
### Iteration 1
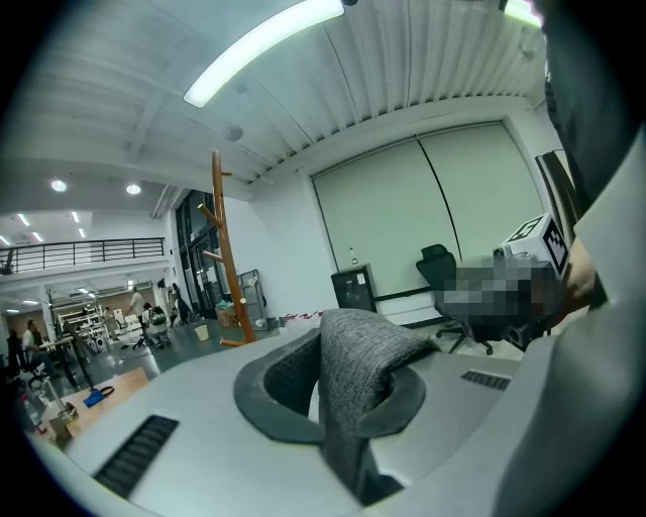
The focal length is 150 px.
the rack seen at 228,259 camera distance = 0.44 m.
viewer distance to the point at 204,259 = 3.91 m.
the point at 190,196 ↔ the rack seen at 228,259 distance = 6.14 m.
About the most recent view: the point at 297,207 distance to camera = 2.30 m.
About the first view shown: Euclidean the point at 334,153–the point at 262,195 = 1.41 m.

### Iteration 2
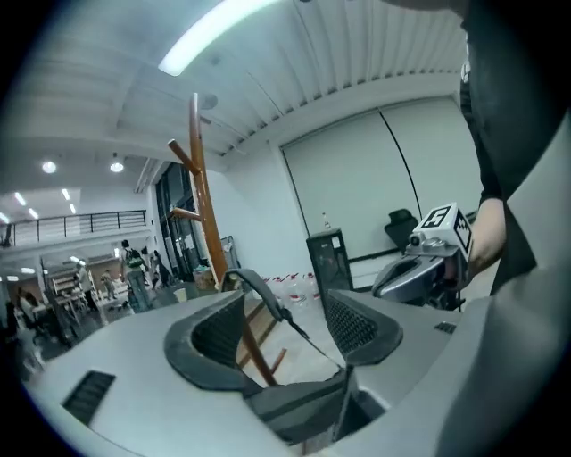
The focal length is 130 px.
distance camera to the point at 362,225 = 1.87 m.
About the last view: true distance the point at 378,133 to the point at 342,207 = 1.33 m.
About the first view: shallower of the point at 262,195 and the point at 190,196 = The point at 262,195.
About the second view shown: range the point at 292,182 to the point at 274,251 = 1.18 m.
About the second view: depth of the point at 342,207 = 1.96 m.
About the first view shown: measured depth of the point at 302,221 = 2.29 m.
